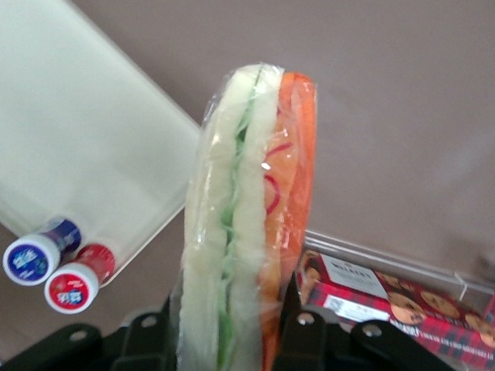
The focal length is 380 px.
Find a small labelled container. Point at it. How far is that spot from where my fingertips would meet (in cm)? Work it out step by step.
Where the fingertips would meet: pixel (239, 285), depth ≈ 15.5 cm
Small labelled container: pixel (71, 290), depth ≈ 43.0 cm
Ahead = object depth - fingertip depth = 43.0 - 15.5 = 27.5 cm
Right of the fingertips ≈ -20.8 cm
Down from the fingertips ≈ 10.1 cm
Distance = sqrt(ahead^2 + right^2 + down^2) = sqrt(27.5^2 + (-20.8)^2 + 10.1^2) = 35.9 cm
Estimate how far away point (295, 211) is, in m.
0.143
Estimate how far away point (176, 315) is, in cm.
11.8
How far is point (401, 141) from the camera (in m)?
0.513
